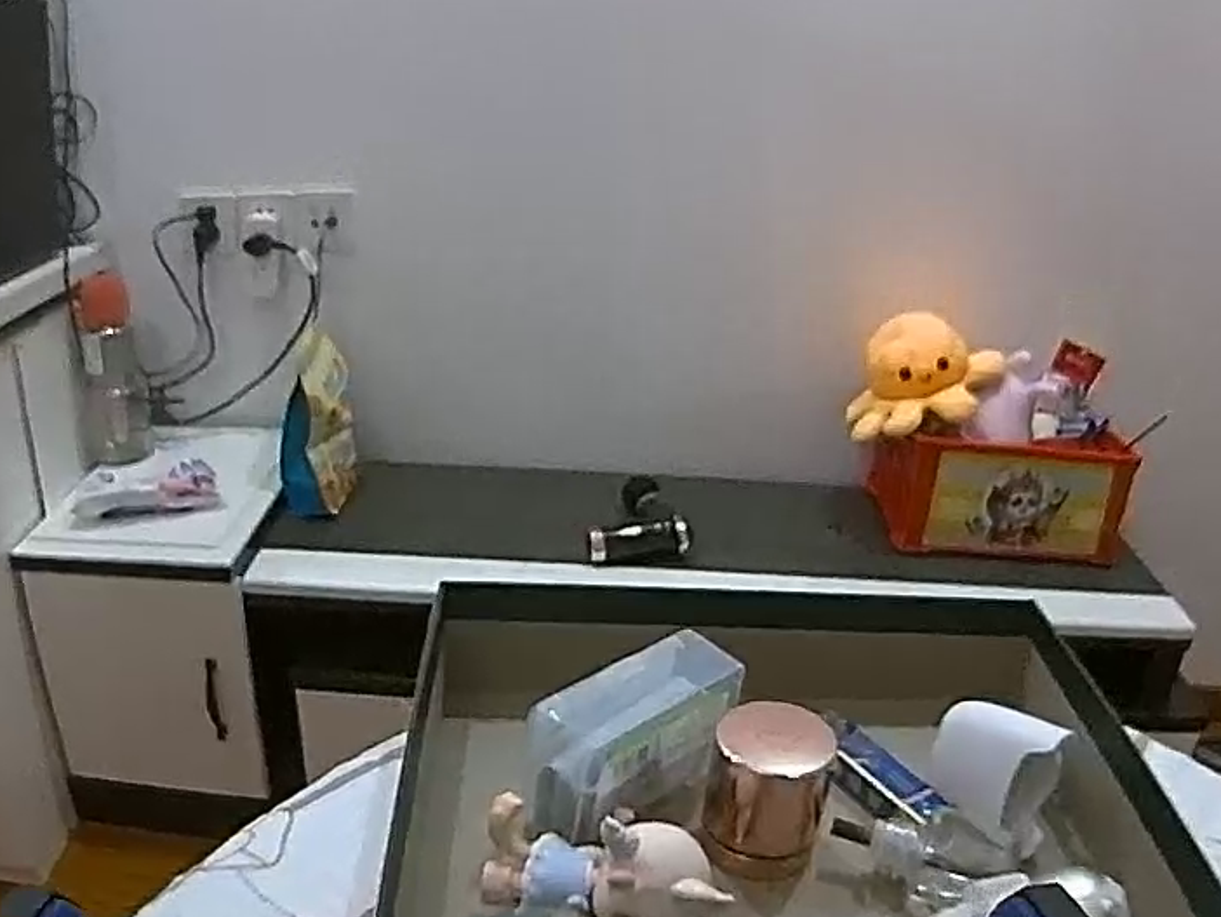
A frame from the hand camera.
<question>Set the gripper width for the rose-gold canister seen at [762, 818]: how wide is it? In inches, please.</question>
<answer>About 1.6 inches.</answer>
<question>How far from the camera would you say the rose-gold canister seen at [762, 818] is? In inches, please.</question>
<answer>14.6 inches or so.</answer>
<question>What's the overall length of the rose-gold canister seen at [762, 818]? In inches, please.</question>
<answer>It's 2.6 inches long.</answer>
